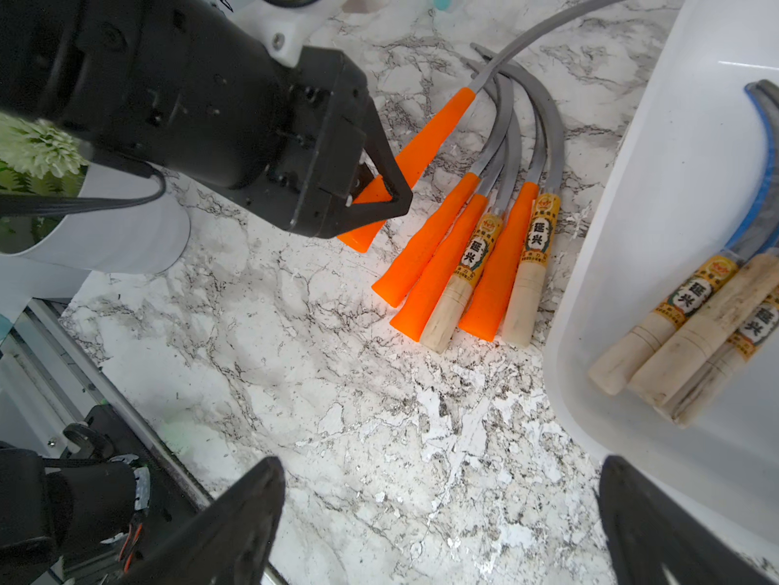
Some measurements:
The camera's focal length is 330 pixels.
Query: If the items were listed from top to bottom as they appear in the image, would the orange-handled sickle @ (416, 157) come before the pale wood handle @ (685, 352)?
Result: yes
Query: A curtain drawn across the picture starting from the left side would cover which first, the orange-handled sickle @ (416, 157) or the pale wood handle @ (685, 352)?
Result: the orange-handled sickle
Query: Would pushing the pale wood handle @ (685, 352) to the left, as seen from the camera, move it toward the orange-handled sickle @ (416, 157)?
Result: yes
